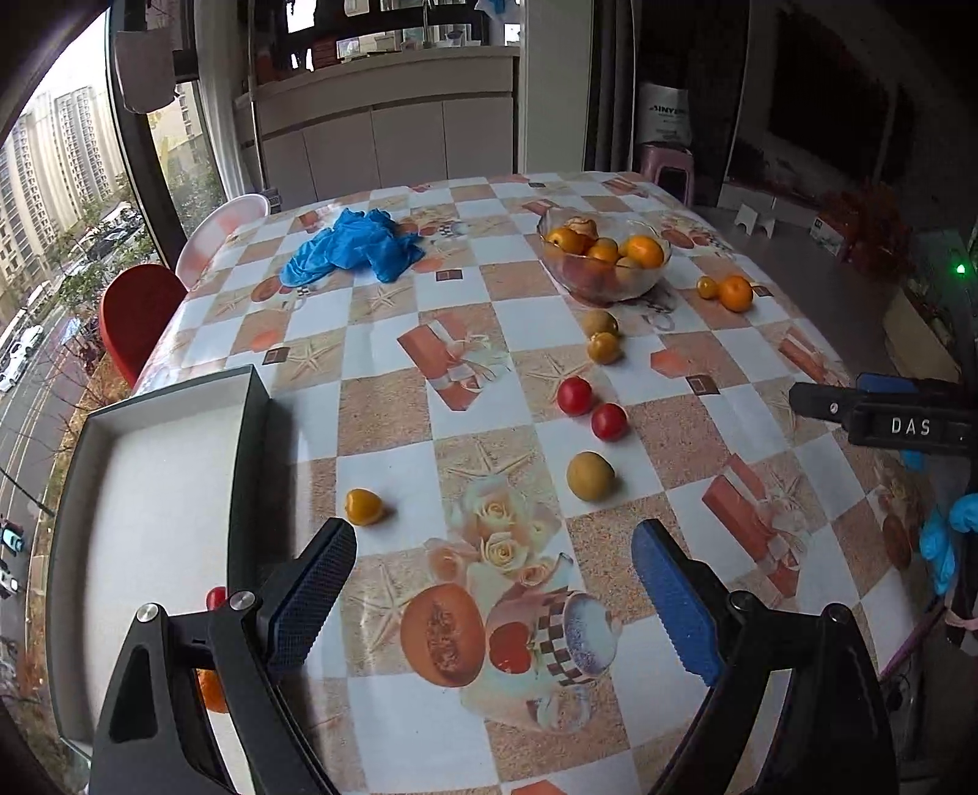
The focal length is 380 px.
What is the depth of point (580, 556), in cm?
18.6
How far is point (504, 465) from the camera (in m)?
0.220
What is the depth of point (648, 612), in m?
0.164
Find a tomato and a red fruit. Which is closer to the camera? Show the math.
Tomato: pixel (219, 592), depth ~ 14.6 cm
Red fruit: pixel (575, 395), depth ~ 23.0 cm
Comparison: 14.6 < 23.0
Answer: tomato
